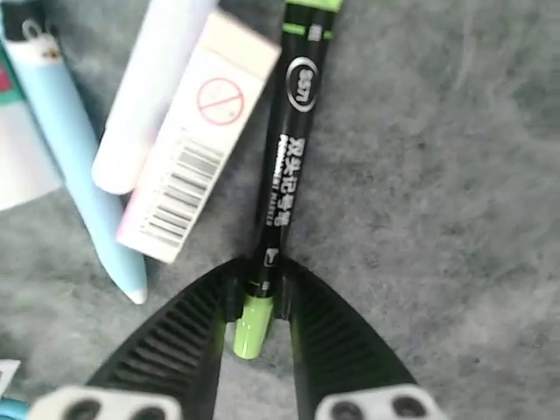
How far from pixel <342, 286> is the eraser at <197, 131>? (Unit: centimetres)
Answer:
6.4 cm
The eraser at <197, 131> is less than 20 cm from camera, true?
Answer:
Yes
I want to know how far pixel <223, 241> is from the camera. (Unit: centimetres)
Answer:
11.5 cm
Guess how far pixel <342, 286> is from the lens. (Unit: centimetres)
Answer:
12.1 cm
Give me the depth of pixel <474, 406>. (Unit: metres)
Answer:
0.138 m
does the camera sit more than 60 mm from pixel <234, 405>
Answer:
Yes
